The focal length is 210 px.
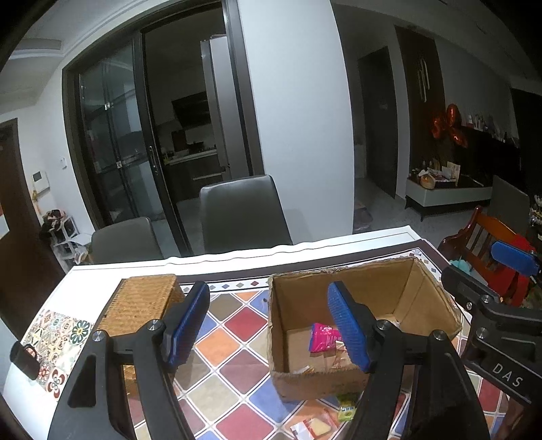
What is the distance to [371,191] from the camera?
2.787 metres

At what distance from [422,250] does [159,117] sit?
12.480 ft

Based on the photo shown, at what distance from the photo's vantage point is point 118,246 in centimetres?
70.1

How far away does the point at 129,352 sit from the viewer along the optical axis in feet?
0.197

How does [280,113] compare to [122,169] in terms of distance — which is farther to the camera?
[122,169]

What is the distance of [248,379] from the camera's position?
0.282 metres

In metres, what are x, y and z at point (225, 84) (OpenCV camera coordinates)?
(-0.284, -0.961, 1.109)

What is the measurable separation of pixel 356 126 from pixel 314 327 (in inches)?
137.46

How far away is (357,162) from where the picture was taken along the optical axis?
10.387ft

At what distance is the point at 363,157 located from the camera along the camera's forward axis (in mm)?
3118

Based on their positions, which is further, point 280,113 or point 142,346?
point 280,113

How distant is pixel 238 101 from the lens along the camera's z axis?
42.50 inches

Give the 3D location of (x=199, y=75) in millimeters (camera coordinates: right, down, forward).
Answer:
(-1091, -2439, 2487)

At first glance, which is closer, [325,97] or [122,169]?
[325,97]

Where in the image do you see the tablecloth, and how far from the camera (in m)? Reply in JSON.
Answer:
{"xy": [234, 342], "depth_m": 0.354}

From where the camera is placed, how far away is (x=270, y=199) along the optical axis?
0.972 meters

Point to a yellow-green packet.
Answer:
(346,411)

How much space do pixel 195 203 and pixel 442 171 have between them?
3.512 meters

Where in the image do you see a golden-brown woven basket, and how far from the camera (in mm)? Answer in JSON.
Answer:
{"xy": [142, 301], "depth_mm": 345}

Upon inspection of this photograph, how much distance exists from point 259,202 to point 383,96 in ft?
8.513
